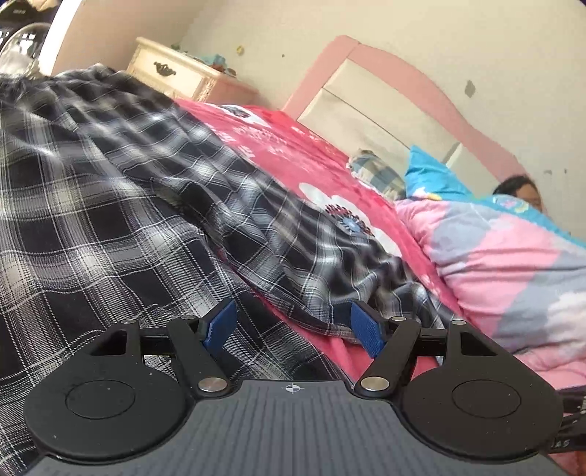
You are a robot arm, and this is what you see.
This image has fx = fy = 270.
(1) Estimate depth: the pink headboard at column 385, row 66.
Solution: 96.4 cm.
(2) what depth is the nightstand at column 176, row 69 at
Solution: 84.0 cm.
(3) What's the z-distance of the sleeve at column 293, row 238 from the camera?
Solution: 29.7 cm.
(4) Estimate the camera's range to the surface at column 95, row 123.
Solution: 21.5 cm.
